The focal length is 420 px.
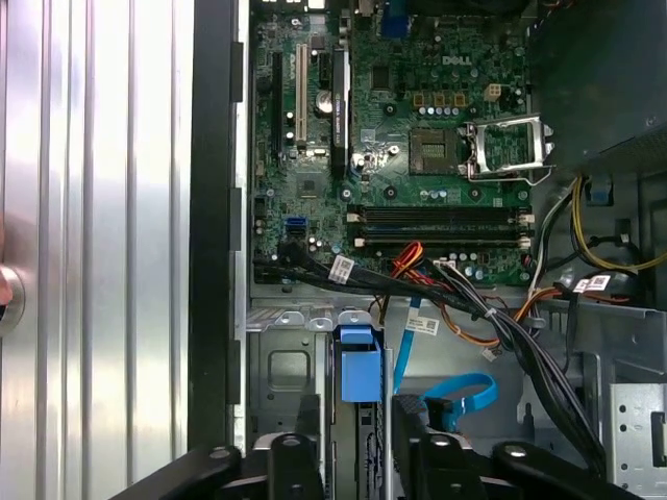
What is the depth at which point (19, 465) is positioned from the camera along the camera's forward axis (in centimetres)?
36.4

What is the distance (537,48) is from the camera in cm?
37.1

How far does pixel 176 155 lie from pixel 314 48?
0.518 ft

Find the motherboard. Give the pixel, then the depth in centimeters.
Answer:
(417, 203), 36.4 centimeters

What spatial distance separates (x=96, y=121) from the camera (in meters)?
0.38

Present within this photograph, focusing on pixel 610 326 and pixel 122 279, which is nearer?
pixel 610 326

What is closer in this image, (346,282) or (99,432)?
(346,282)

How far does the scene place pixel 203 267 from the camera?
20.1 cm

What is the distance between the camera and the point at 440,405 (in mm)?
190

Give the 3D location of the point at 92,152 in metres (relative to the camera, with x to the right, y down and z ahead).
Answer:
(-0.219, -0.094, 0.376)

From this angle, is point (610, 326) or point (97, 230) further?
point (97, 230)

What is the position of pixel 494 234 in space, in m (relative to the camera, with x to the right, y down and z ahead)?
(0.140, -0.017, 0.354)

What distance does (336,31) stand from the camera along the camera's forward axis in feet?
1.21

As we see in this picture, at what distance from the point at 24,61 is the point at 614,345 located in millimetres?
534

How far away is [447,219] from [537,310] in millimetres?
106

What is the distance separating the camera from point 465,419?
0.37 meters

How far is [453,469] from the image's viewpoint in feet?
0.32

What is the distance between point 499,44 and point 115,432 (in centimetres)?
49.5
